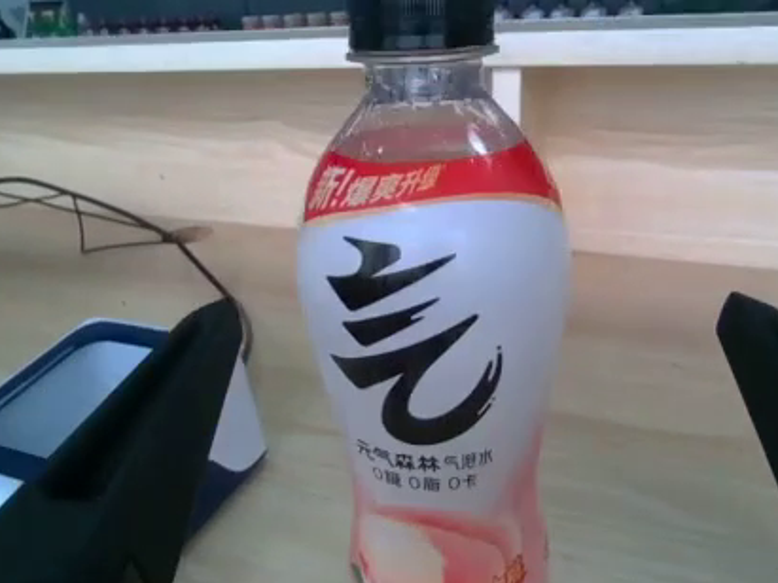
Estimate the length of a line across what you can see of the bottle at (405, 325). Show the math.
Real size ≈ 5.7 cm
Endpoints: (307, 325), (563, 325)
Size in the image = 563 − 307 = 256 px
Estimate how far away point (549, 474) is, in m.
0.292
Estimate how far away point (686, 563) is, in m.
0.243
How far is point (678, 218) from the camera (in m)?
0.465
